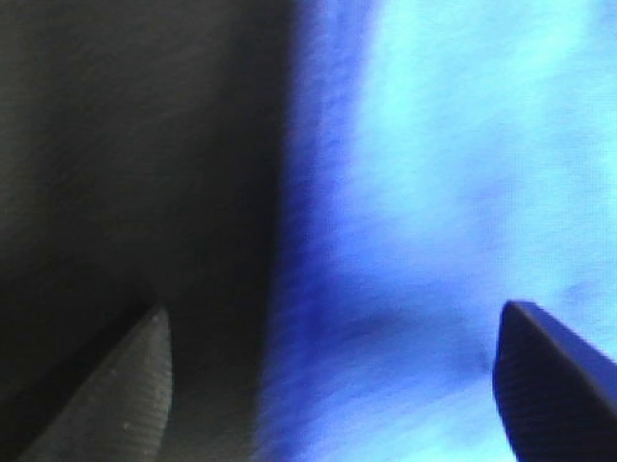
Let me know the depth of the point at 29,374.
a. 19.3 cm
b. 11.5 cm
b.
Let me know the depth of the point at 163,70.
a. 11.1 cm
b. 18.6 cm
a.
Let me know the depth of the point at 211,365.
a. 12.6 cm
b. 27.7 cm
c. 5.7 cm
a.
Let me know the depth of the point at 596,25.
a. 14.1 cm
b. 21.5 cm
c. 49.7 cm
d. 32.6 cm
a.
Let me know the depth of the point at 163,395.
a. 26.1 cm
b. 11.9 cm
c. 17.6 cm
b.
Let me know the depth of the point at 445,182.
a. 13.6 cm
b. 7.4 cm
a.
